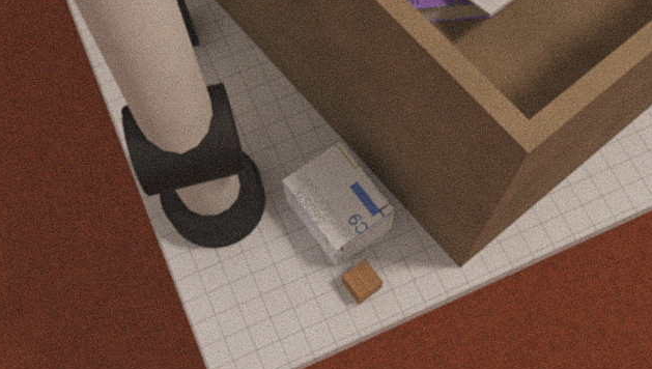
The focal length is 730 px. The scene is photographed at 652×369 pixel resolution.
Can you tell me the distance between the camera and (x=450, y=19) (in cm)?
62.4

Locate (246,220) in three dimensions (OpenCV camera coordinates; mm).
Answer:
(-58, 26, 534)

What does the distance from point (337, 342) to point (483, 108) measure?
245 millimetres

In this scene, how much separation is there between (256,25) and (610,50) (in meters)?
0.296

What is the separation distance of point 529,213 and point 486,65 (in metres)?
0.132

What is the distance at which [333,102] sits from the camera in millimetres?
547

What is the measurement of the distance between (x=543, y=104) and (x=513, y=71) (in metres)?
0.038

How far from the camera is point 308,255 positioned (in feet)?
1.825

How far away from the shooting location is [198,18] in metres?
0.635

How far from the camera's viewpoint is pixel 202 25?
632mm

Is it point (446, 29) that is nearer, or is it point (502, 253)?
point (502, 253)

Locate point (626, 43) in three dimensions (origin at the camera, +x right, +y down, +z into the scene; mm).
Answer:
(151, -71, 364)

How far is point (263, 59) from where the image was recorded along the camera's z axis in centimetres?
61.9

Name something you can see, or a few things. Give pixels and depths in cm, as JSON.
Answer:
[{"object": "box", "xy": [338, 203], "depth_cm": 52.1}, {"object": "cube", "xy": [362, 281], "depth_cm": 52.6}]

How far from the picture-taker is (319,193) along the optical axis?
0.524 m

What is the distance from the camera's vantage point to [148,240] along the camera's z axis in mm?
1228
